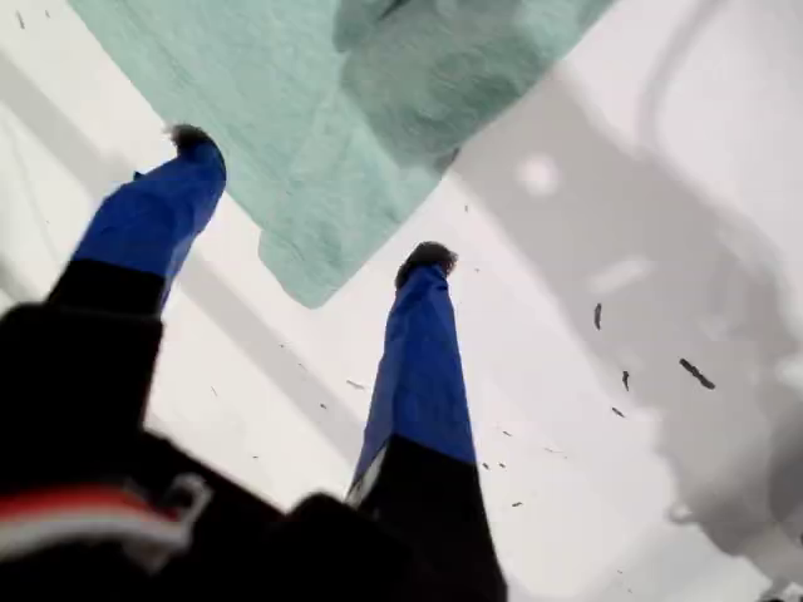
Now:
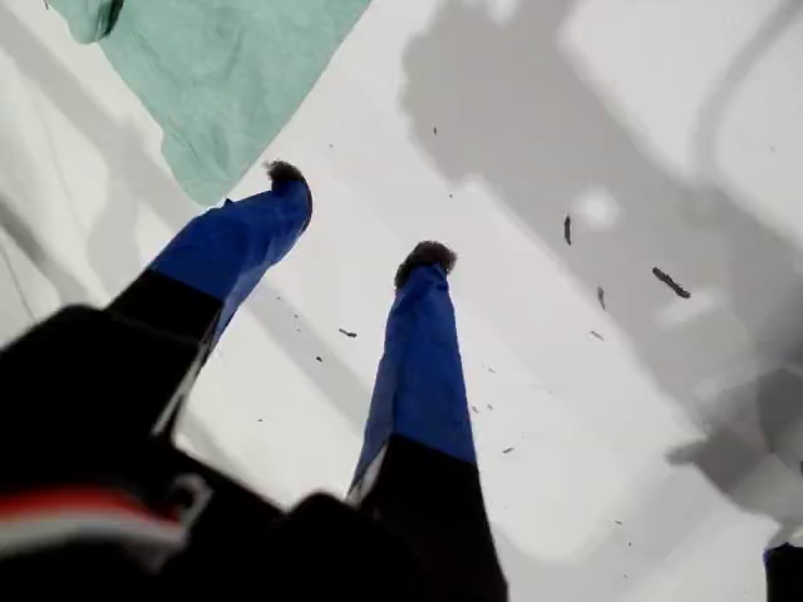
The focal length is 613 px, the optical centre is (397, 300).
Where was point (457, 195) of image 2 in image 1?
[483, 270]
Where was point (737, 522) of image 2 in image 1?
[735, 577]
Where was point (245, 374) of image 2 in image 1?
[238, 411]
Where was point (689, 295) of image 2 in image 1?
[713, 386]
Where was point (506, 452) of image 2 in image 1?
[514, 505]
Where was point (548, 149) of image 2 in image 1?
[586, 244]
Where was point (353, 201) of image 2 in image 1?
[372, 266]
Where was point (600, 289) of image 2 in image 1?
[625, 372]
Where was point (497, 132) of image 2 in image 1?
[534, 222]
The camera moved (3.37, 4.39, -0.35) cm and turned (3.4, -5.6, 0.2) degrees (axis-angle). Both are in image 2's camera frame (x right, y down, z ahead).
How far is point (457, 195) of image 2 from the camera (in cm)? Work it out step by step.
In image 1: (483, 270)
Lens distortion: small
Without the rotation = (483, 270) rotated by (-3.4, 5.6, -0.2) degrees = (545, 306)
Shift in y = 306 - 195 = 111 px
Pixels from centre = 306 - 300 = 6 px
Depth = (focal length * move down - pixels from centre * move ahead) / shift = (613 * 4.39 - 6 * (-0.35)) / 111 = (2691.07 - (-2.1)) / 111 = 2693.17 / 111 = 24.3 cm
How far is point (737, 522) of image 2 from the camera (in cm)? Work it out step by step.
In image 1: (735, 577)
Lens distortion: small
Without the rotation = (735, 577) rotated by (-3.4, 5.6, -0.2) degrees = (831, 640)
Shift in y = 640 - 522 = 118 px
Pixels from centre = 640 - 300 = 340 px
Depth = (focal length * move down - pixels from centre * move ahead) / shift = (613 * 4.39 - 340 * (-0.35)) / 118 = (2691.07 - (-119)) / 118 = 2810.07 / 118 = 23.8 cm
